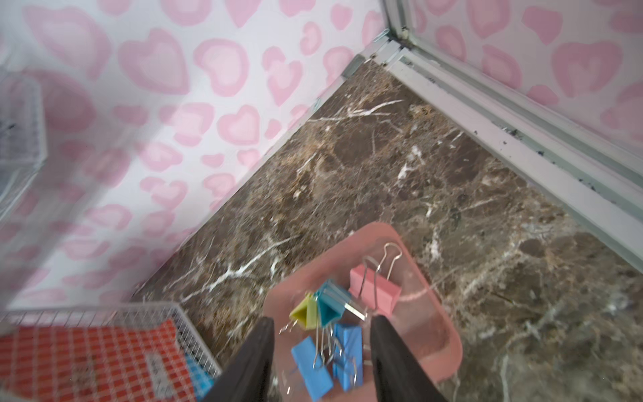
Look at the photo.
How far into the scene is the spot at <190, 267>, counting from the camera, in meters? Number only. 0.436
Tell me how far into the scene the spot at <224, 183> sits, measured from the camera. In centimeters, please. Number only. 45.1
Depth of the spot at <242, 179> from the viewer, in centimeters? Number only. 43.8
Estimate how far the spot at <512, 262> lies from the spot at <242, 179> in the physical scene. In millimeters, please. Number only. 411
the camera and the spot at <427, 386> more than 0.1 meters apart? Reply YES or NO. NO.
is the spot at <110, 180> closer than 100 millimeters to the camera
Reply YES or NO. NO.
